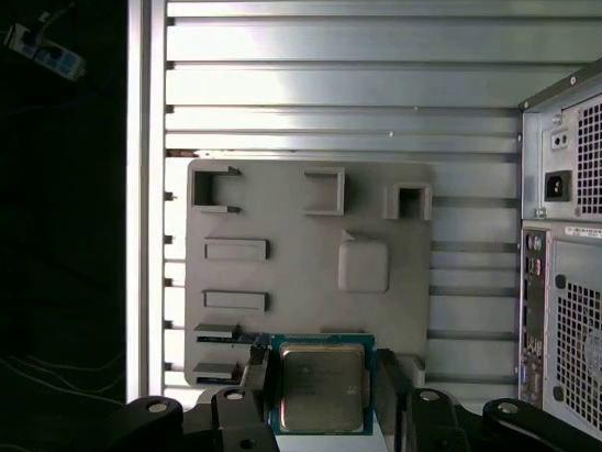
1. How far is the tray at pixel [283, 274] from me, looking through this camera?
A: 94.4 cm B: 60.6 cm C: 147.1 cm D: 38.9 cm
D
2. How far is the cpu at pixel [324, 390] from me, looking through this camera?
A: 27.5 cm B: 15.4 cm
B
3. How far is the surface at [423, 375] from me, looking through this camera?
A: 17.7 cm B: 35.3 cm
B
